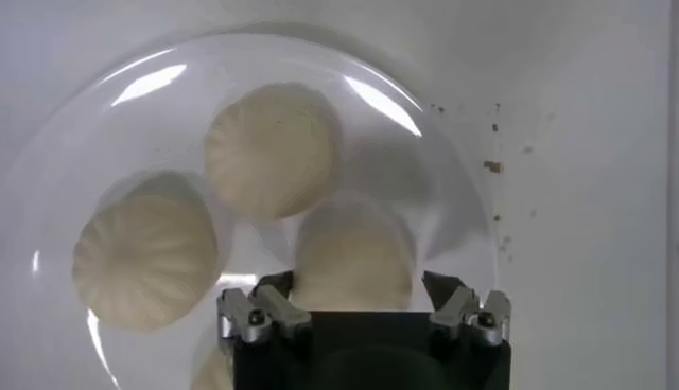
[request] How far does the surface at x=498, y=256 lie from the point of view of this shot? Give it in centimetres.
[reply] 24.4 centimetres.
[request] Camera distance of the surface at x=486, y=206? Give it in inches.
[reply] 9.7 inches.
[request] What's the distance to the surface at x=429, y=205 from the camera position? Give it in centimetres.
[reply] 23.9 centimetres.
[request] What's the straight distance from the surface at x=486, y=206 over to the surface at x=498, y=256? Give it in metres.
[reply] 0.037 metres.
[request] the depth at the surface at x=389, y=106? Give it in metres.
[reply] 0.229 metres.
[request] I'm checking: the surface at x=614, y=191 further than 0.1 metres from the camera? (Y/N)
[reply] Y.
